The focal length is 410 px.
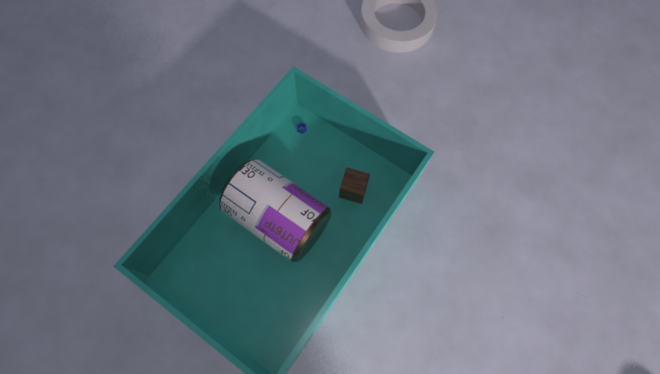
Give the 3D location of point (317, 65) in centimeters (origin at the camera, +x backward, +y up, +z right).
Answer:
(-59.1, 17.7, -1.9)

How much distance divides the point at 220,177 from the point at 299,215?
123mm

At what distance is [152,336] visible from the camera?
456mm

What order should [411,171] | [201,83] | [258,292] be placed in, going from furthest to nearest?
[201,83]
[411,171]
[258,292]

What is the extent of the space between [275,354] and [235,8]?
0.497m

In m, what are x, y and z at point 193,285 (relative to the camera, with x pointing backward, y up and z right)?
(-0.474, -0.114, -0.159)

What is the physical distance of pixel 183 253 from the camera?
0.487 m

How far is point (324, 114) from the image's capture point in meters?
0.539

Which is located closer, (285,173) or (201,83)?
(285,173)

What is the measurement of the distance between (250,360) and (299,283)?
0.321ft

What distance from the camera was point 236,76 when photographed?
22.90 inches

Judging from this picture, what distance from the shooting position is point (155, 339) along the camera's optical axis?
455 millimetres

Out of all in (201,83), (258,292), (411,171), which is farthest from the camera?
(201,83)

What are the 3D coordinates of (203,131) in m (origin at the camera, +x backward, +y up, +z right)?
(-0.549, 0.075, -0.171)

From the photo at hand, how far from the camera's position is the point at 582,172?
537 mm

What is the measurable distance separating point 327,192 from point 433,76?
9.31 inches

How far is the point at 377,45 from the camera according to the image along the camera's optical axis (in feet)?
1.975

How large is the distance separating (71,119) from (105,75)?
7.9 centimetres

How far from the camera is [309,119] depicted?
1.822 feet

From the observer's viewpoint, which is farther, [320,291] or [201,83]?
[201,83]

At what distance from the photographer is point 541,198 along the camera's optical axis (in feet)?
1.717

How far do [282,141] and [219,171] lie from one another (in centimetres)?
10.2

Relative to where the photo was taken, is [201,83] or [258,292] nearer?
[258,292]
